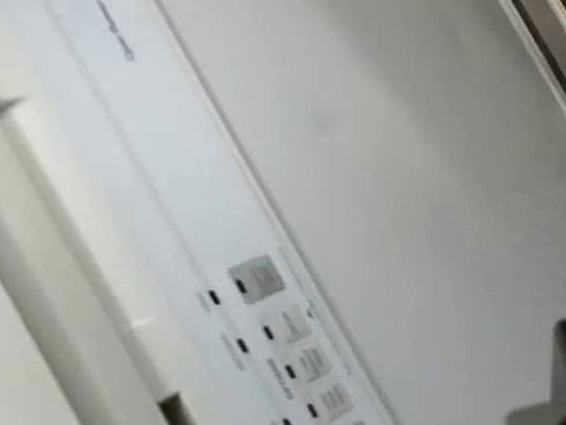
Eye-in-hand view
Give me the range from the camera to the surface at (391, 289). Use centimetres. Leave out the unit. 50.5
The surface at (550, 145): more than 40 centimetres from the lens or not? Yes
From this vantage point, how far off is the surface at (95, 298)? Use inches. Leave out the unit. 13.7
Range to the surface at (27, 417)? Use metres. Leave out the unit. 0.286
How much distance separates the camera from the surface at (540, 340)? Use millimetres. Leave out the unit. 606
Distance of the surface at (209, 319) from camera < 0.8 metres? Yes
